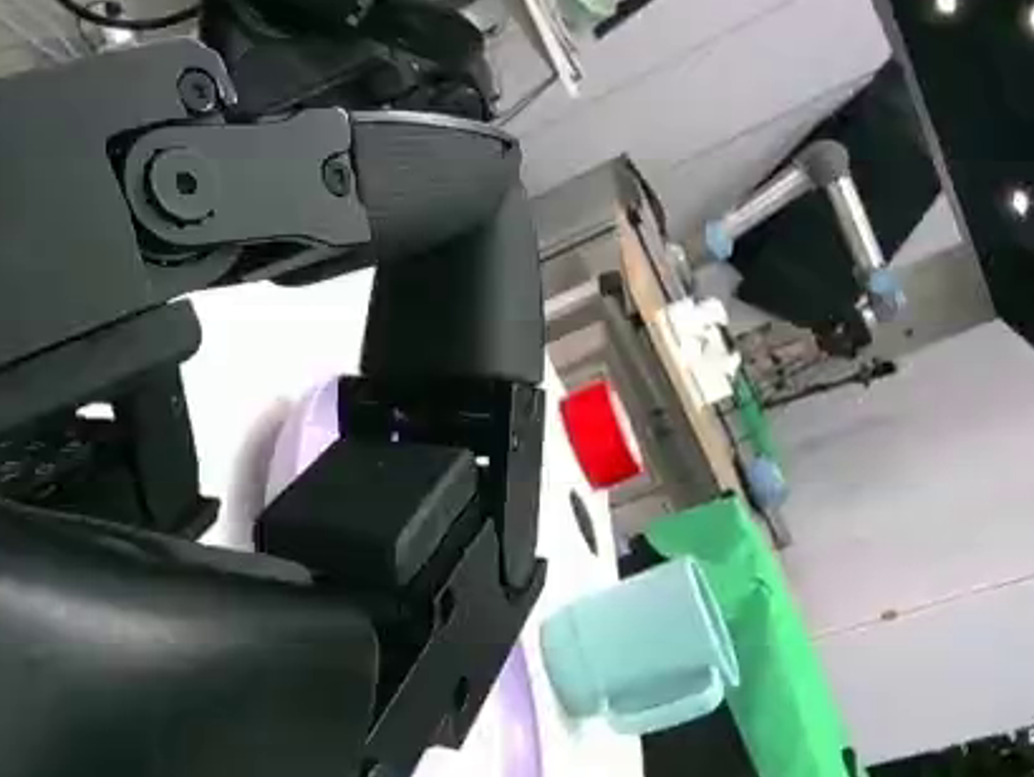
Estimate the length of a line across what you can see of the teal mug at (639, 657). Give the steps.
Real size ≈ 8.6 cm
Endpoints: (612, 588), (668, 729)
Size in the image = sqrt((668 - 612)^2 + (729 - 588)^2) = 152 px
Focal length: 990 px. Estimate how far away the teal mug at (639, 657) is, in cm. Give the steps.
Distance from the camera = focal length * real size / size in the image = 990 * 8.6 / 152 = 56.0 cm
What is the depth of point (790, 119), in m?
3.01
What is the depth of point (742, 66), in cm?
297.4
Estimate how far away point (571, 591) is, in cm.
70.0
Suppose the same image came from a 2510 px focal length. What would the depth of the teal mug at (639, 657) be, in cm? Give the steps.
Distance from the camera = focal length * real size / size in the image = 2510 * 8.6 / 152 = 142.0 cm
